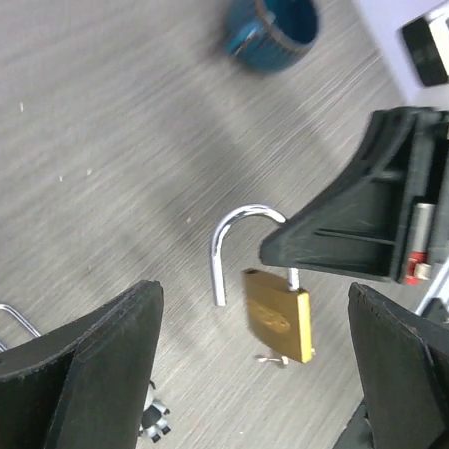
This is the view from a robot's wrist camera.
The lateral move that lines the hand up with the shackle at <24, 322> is 16.8 cm to the left.
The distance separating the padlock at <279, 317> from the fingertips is 12.2 cm.
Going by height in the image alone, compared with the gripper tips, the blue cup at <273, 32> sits higher.
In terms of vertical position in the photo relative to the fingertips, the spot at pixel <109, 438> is further down.
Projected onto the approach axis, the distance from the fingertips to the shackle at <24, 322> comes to 5.4 cm.
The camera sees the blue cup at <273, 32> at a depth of 35.2 cm.
